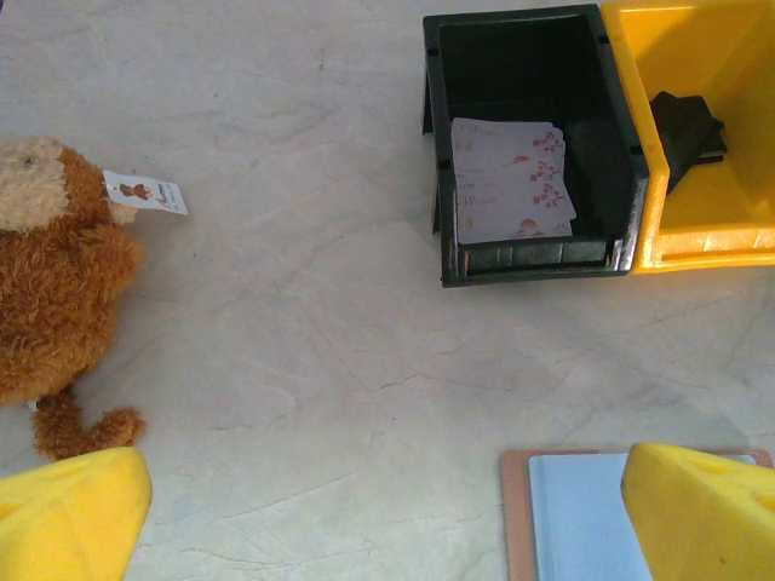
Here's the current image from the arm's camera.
Teleop check — nudging the hand 160mm forward, would it still be short of the black bin at pixel (523, 65)?
=> yes
If I'm the end effector, what's the offset to the yellow bin at pixel (709, 49) from my fingertips?
=> In the tool frame, the yellow bin at pixel (709, 49) is offset from the fingertips by 237mm right, 81mm up and 314mm forward.
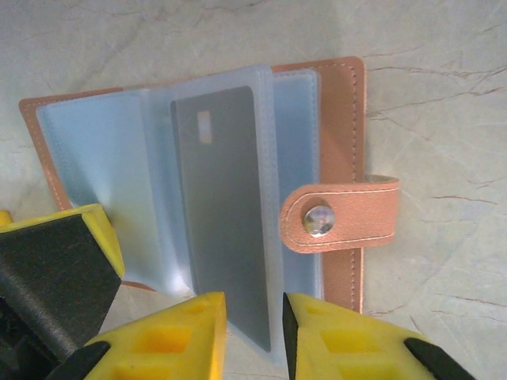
Teleop check — nudging the hand 70mm forward, would it still be short of the grey credit card at pixel (214, 124)?
=> no
